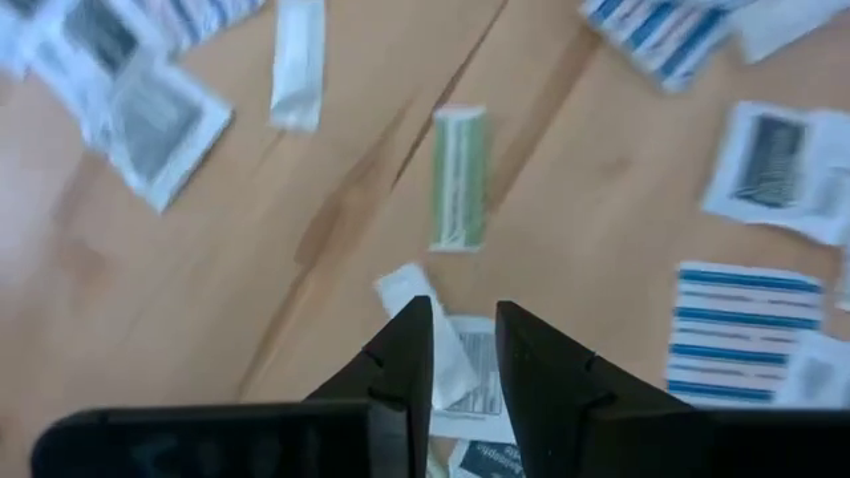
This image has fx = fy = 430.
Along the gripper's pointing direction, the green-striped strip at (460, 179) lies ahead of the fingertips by 89 millimetres.
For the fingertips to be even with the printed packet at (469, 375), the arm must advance 60 millimetres.
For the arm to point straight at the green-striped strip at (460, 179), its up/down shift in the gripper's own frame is 17 millimetres up.
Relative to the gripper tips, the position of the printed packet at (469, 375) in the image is lower.
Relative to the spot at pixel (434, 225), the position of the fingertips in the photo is lower.
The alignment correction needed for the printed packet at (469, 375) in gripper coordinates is 7 millimetres right and 63 millimetres down.
